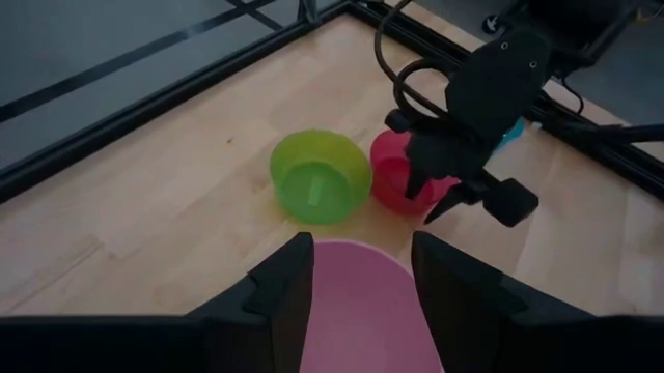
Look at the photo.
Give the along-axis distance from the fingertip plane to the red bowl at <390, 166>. 34.8 cm.
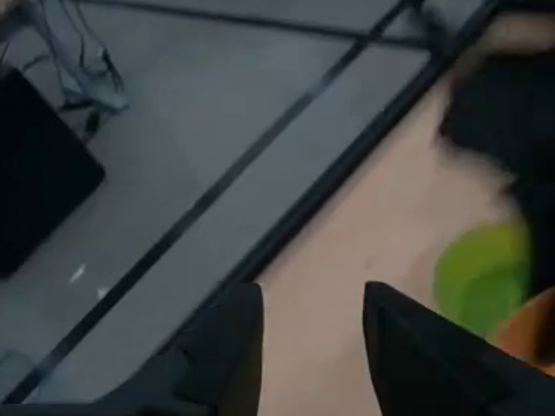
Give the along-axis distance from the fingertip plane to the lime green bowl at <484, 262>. 29.0 cm.
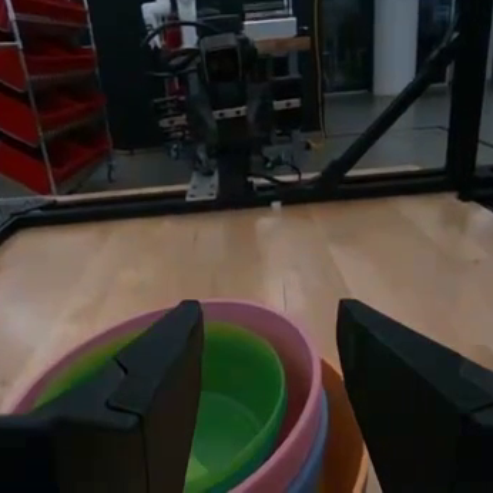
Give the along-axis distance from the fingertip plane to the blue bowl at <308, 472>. 4.3 cm.
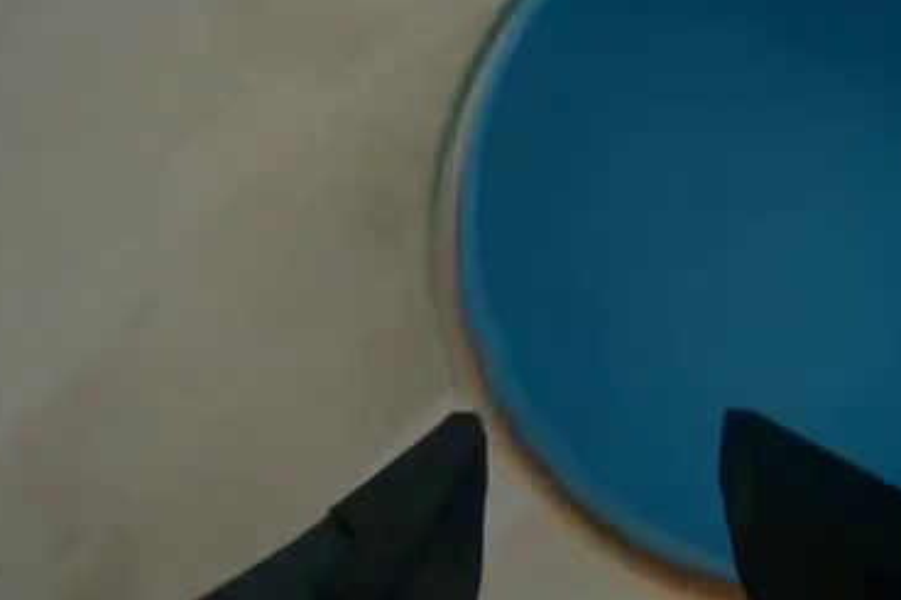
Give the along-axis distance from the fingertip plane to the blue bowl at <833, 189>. 12.6 cm.
